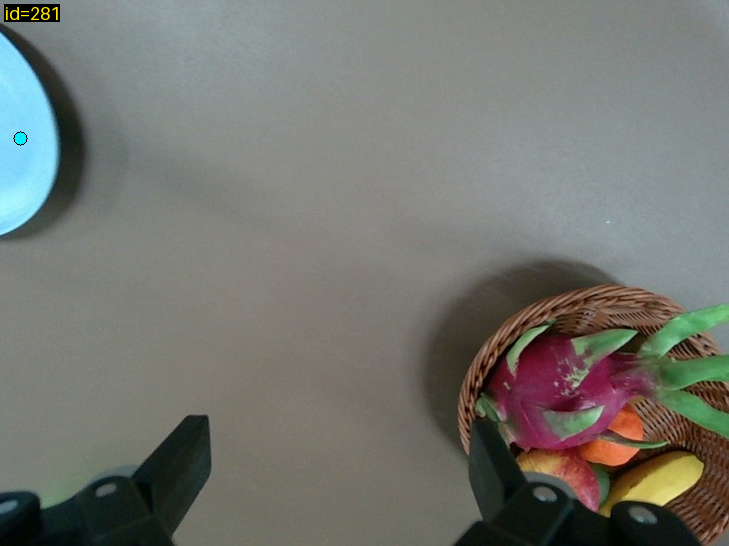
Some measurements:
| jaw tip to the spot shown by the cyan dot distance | 419 mm |
